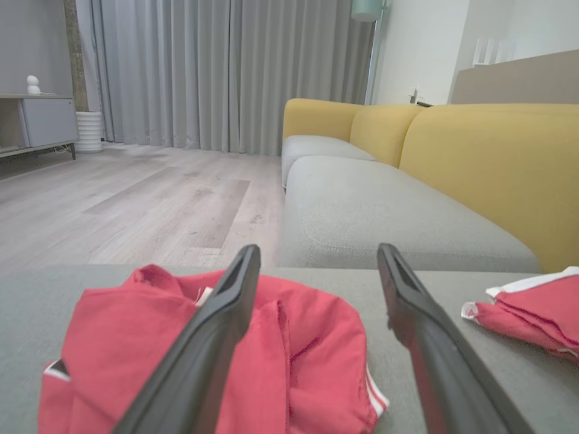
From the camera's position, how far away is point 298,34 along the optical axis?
10.616ft

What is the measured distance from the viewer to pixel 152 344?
18.0 cm

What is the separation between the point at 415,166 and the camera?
1390mm

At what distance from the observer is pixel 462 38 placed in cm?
158.2

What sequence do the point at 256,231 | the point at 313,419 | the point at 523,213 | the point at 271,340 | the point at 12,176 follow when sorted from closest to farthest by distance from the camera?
the point at 313,419 → the point at 271,340 → the point at 523,213 → the point at 256,231 → the point at 12,176

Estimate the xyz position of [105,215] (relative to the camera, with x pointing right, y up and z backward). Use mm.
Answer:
(-876, 5, -1487)

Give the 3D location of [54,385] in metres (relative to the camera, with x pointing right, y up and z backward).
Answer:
(-0.130, -0.093, -0.164)

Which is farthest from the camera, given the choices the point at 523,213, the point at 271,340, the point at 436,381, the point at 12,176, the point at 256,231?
the point at 12,176

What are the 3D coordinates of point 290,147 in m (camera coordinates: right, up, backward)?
(0.012, 0.467, -2.039)

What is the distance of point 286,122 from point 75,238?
1.999 metres

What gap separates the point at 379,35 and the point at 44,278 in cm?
359.4

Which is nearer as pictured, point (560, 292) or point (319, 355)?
point (319, 355)

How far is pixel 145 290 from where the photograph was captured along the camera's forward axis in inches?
7.93

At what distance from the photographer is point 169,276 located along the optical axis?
0.231 metres

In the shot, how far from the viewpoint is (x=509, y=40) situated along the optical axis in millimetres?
1505

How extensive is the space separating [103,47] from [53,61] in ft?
2.321

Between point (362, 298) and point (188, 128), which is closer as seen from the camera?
point (362, 298)

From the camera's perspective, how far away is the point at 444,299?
32.9 cm

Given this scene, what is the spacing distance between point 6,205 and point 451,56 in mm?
2503

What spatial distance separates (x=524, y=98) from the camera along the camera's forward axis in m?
1.124

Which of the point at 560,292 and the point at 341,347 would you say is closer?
the point at 341,347

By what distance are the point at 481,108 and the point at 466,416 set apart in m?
1.264

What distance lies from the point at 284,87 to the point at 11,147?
244.9 cm
